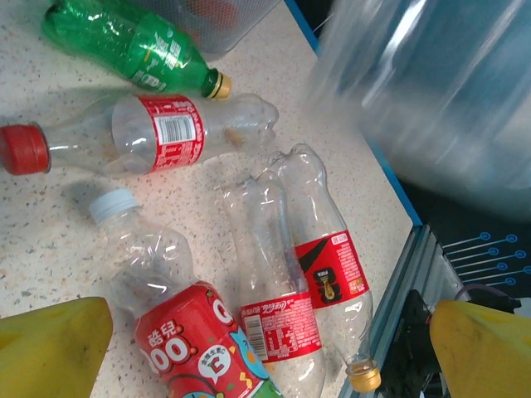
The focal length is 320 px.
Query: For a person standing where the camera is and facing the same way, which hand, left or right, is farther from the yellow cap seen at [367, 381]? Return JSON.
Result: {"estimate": "left"}
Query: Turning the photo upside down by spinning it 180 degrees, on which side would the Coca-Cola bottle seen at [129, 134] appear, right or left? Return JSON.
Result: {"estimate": "right"}
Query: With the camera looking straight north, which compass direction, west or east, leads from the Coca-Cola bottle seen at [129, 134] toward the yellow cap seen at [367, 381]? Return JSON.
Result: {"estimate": "east"}
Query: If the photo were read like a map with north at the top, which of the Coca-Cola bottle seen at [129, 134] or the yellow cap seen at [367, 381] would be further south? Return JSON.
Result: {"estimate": "the yellow cap"}
